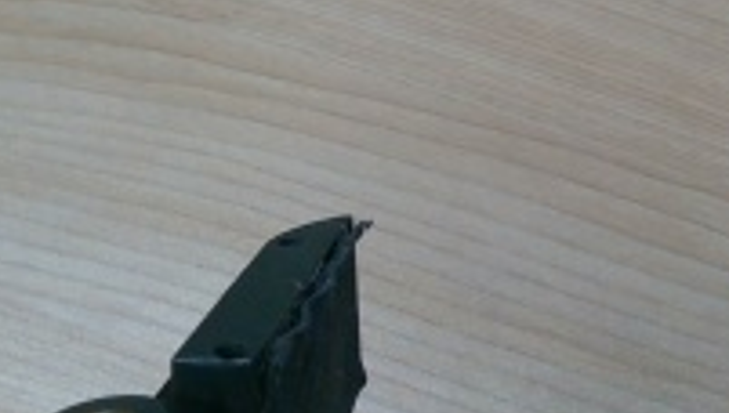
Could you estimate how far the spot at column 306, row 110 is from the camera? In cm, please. Close to 19.9 cm.
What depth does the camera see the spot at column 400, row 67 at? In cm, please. 20.5 cm or so.
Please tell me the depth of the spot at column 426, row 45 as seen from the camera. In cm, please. The spot at column 426, row 45 sits about 20.9 cm away.
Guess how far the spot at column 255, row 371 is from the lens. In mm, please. Close to 71 mm.
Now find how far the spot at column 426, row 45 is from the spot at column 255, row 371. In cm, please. Approximately 15.2 cm.
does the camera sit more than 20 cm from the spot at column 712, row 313 No.
